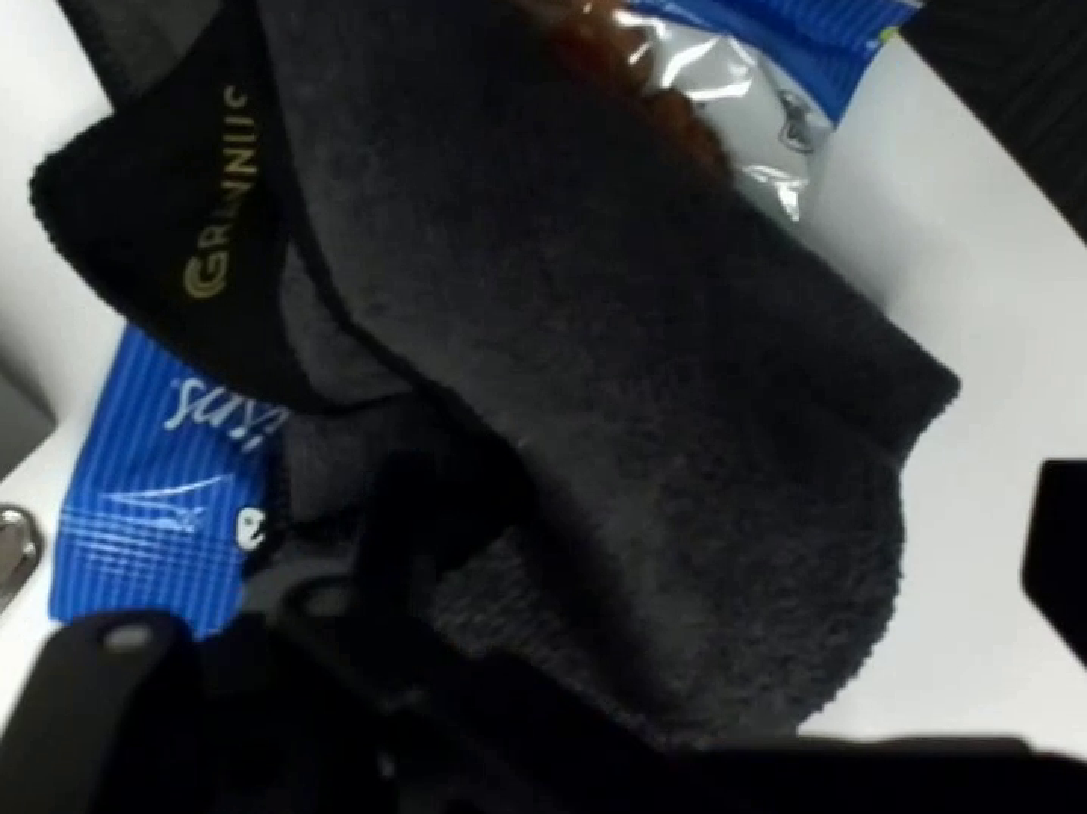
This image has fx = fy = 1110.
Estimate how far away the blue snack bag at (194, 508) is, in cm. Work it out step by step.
True span ≈ 4.3 cm
Edges: (76, 467), (264, 533)
Span in the image = √((264 - 76)² + (533 - 467)²) = 199 px
Depth = focal length × true span / span in the image = 1110 × 4.3 / 199 = 24.0 cm
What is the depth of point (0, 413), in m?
0.230
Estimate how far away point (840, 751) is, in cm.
9.6
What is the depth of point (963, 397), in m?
0.272
